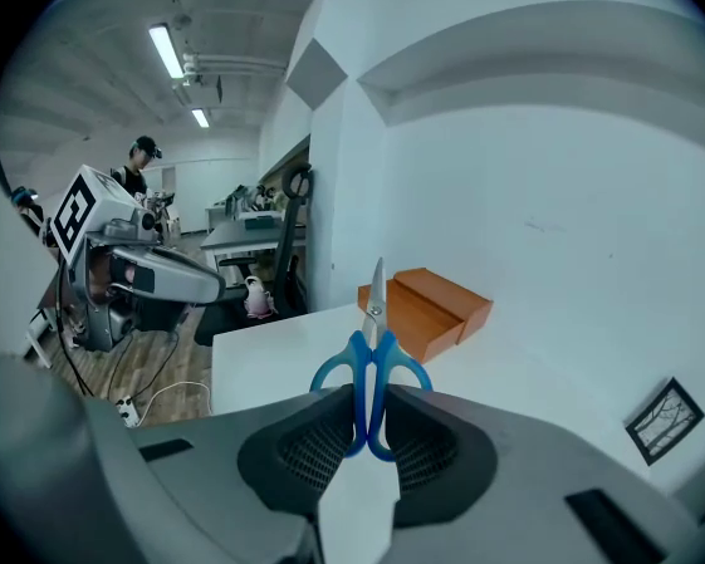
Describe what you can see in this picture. My gripper is holding a pair of blue-handled scissors over a white table with an open orange-brown box on it, in a white-walled room with another robotic device, desks and people in the background.
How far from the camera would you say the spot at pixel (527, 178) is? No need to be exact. 0.31 m
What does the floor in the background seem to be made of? Wood or wood-look planks
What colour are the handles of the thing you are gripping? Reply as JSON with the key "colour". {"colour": "blue"}
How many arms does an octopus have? An octopus has eight arms.
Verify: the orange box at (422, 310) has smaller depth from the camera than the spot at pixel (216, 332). yes
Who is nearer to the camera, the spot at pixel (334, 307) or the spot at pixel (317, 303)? the spot at pixel (334, 307)
